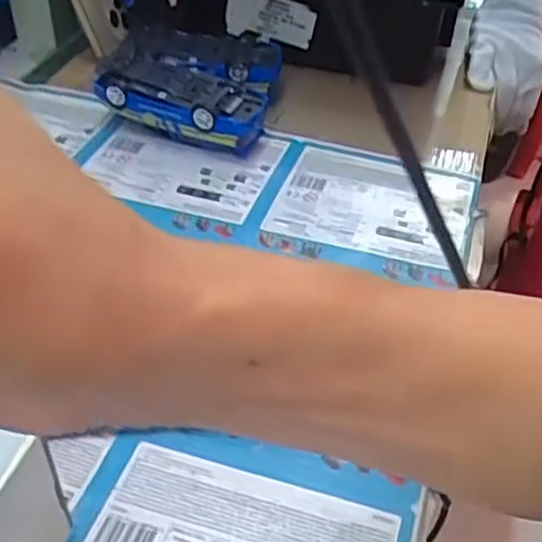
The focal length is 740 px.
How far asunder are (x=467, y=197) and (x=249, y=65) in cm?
20.9

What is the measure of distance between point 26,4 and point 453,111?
1.316 ft

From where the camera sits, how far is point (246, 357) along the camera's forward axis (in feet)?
0.573

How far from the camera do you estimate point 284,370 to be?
0.608 ft

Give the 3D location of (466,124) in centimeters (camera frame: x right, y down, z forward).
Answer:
(16.9, -12.7, 62.3)

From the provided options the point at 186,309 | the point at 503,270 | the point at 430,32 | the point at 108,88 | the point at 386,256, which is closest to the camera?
the point at 186,309

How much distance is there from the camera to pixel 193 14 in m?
0.674

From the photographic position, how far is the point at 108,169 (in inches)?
21.70

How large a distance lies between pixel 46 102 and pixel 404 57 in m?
0.322

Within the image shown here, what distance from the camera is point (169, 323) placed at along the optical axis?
0.506 feet

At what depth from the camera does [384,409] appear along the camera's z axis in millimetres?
210

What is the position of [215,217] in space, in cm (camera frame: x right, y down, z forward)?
(-3.7, -3.7, 50.3)

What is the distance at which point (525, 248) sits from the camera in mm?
1301

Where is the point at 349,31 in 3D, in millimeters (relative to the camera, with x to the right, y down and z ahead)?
(71, -216, 651)

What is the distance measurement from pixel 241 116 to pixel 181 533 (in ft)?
1.002

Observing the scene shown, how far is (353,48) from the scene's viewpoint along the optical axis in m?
0.674

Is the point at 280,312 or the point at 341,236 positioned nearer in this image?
the point at 280,312

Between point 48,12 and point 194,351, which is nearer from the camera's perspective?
point 194,351

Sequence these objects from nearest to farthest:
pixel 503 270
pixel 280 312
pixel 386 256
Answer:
1. pixel 280 312
2. pixel 386 256
3. pixel 503 270

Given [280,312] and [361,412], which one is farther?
[361,412]

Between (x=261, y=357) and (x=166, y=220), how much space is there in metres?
0.342

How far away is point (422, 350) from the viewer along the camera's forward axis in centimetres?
21.7

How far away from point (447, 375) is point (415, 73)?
0.535 meters
